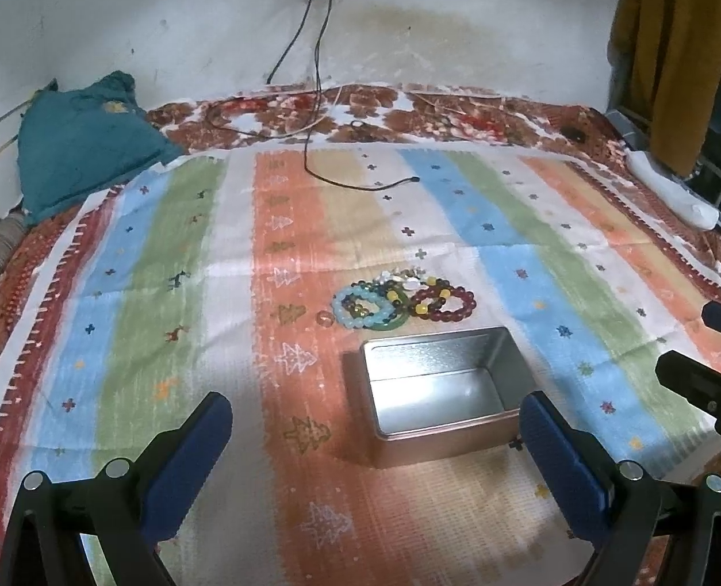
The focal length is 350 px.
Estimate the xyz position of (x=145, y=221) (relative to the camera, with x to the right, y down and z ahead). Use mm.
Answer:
(-375, -125, 524)

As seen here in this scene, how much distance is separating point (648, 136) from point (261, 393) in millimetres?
1473

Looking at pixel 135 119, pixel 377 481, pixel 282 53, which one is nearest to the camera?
pixel 377 481

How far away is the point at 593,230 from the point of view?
59.4cm

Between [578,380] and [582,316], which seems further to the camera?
[582,316]

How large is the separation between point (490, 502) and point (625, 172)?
115.9cm

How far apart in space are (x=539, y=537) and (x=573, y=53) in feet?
4.802

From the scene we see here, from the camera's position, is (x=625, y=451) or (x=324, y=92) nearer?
(x=625, y=451)

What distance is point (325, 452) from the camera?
0.277m

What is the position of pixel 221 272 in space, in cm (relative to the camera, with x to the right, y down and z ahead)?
(-18.0, -2.7, 43.5)

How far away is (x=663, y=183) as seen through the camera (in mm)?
767

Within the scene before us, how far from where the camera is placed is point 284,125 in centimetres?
81.5

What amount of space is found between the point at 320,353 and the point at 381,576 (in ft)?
0.729

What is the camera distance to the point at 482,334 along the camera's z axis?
12.30 inches

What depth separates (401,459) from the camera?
0.866 feet

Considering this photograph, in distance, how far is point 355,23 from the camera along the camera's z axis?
83.2 centimetres

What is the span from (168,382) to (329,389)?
16.7cm

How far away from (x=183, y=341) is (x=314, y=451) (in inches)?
7.61

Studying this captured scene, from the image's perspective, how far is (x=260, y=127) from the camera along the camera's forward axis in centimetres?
80.3

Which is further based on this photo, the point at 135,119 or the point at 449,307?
the point at 135,119

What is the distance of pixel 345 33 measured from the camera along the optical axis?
852 mm

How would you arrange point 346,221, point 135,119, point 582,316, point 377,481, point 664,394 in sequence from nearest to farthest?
point 377,481
point 664,394
point 582,316
point 346,221
point 135,119

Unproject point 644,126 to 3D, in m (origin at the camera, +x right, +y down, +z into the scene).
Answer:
(1.074, -0.645, 0.910)
